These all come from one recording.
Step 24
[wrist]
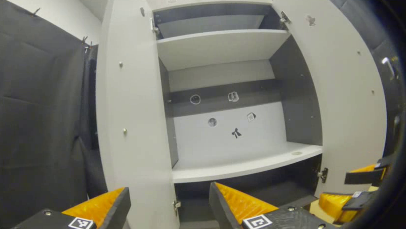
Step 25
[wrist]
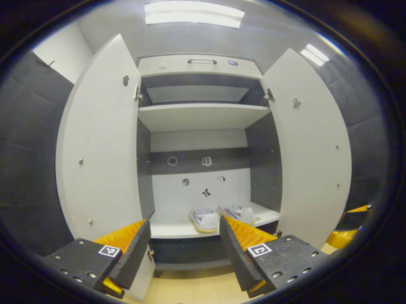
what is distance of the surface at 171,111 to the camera 45.2 centimeters
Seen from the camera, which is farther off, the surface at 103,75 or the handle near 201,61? the handle near 201,61
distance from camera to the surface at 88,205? 13.1 centimeters
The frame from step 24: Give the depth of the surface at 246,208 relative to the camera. 9.7 centimeters
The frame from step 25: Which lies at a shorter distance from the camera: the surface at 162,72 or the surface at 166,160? the surface at 162,72
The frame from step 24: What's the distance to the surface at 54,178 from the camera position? 47.8 centimeters
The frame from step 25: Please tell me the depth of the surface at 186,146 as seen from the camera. 67.9 centimeters
